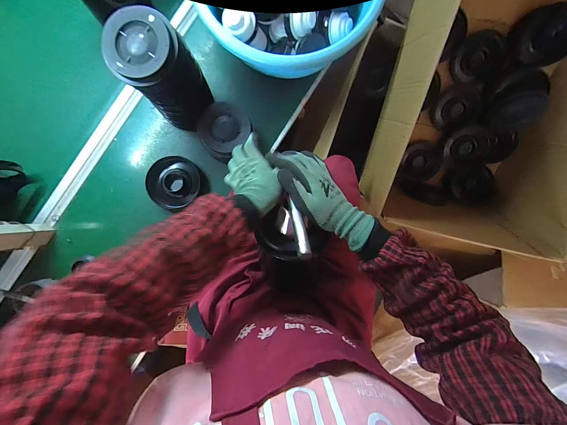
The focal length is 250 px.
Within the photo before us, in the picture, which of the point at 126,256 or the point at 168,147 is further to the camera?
the point at 168,147

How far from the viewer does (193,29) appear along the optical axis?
1.939 feet

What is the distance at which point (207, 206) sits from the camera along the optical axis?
1.033ft

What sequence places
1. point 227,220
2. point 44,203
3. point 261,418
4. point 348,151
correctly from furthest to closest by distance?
1. point 348,151
2. point 44,203
3. point 227,220
4. point 261,418

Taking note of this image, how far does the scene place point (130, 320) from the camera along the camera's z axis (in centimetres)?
22.7

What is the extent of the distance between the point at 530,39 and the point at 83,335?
0.994 m

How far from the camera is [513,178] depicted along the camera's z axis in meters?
0.702

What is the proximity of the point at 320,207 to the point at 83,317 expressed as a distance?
0.283 metres

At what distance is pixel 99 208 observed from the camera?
1.926 ft

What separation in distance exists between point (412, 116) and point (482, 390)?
0.409 metres

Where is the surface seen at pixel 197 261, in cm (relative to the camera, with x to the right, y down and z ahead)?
(-9.9, 5.6, 28.6)

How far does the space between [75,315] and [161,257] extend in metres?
0.081

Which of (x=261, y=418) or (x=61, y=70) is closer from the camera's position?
(x=261, y=418)

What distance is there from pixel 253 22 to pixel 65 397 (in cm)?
63.7

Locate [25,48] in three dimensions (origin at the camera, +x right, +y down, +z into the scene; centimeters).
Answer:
(-62.5, -39.8, 59.8)

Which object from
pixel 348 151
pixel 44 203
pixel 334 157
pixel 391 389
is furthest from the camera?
pixel 348 151

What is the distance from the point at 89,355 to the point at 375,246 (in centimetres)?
34.5

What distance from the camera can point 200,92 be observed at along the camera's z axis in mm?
510

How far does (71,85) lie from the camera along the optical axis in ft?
1.959

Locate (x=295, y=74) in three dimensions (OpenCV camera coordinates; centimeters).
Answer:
(2.6, -29.6, 53.1)

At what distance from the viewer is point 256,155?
401 mm

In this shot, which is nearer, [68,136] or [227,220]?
[227,220]

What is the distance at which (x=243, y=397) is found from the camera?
0.666 ft
